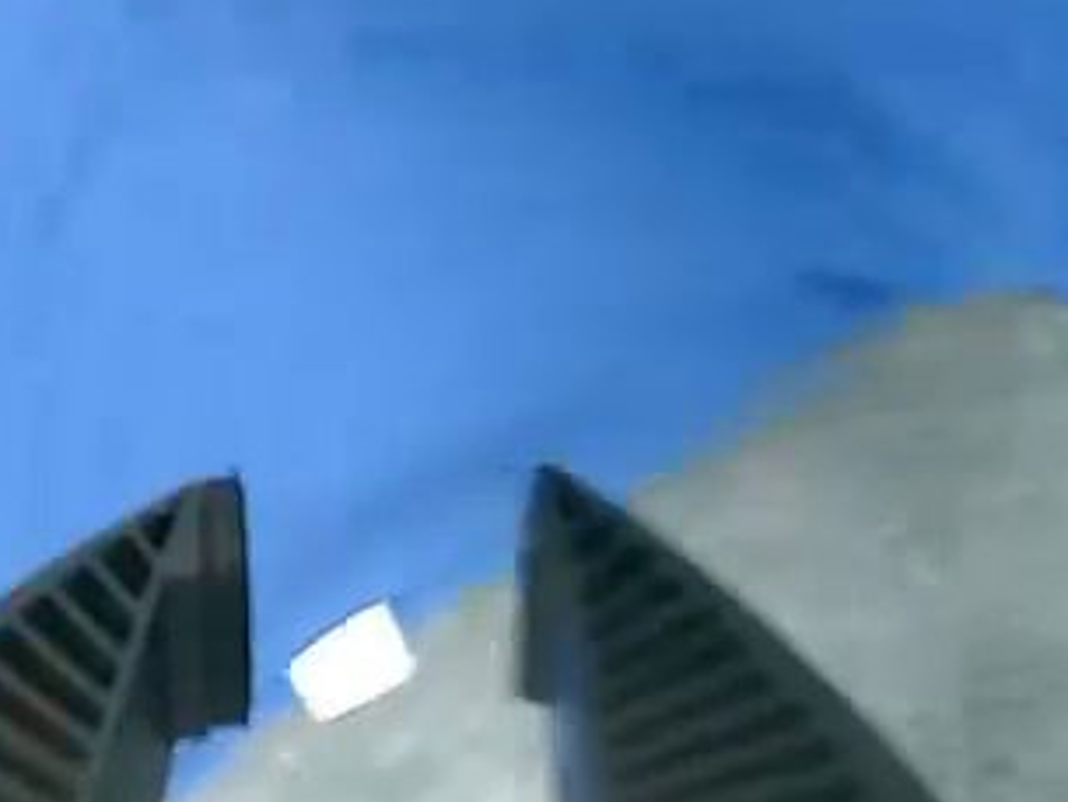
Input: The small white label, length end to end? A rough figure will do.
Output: 21 millimeters.
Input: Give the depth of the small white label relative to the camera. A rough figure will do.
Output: 252 millimeters.
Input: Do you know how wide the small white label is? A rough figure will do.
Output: 13 millimeters.
